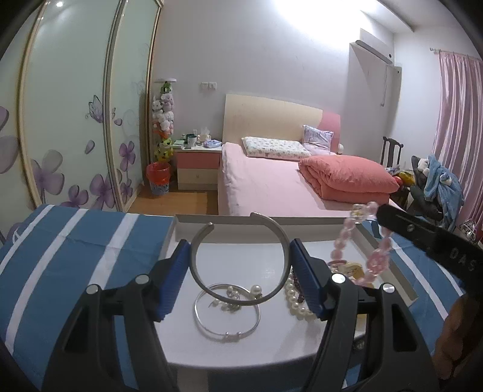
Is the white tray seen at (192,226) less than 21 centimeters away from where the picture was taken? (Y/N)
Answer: N
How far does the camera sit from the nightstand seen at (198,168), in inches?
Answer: I'd say 72.1 inches.
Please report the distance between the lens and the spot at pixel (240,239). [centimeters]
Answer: Depth: 27.7 centimeters.
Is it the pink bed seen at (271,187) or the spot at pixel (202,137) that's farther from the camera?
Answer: The spot at pixel (202,137) is deeper.
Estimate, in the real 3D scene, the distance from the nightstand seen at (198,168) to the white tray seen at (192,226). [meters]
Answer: Roughly 1.638 meters.
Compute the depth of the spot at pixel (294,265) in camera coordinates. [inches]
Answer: Roughly 4.1 inches from the viewpoint.
